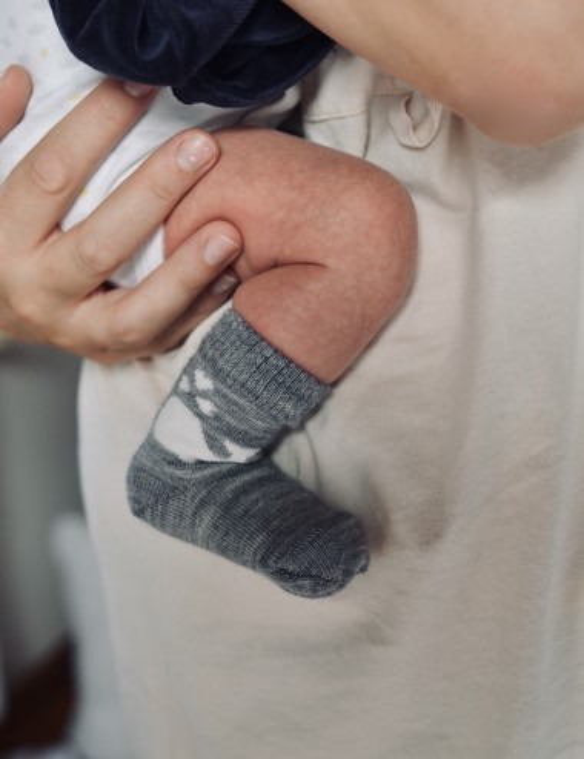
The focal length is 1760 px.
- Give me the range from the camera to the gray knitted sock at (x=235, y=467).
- 24 inches
